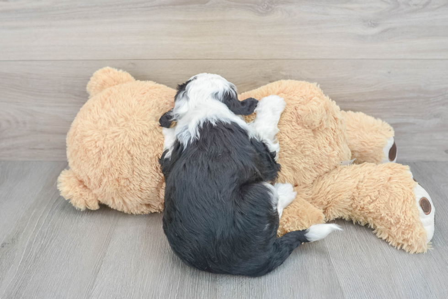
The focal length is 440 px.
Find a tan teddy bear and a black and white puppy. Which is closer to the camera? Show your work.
Tan teddy bear: at (305, 158), depth ≈ 80.0 cm
Black and white puppy: at (226, 181), depth ≈ 69.0 cm
Comparison: 69.0 < 80.0
Closer to the camera: black and white puppy
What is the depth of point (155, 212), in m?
0.868
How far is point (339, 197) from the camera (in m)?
0.791
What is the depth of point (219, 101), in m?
0.765
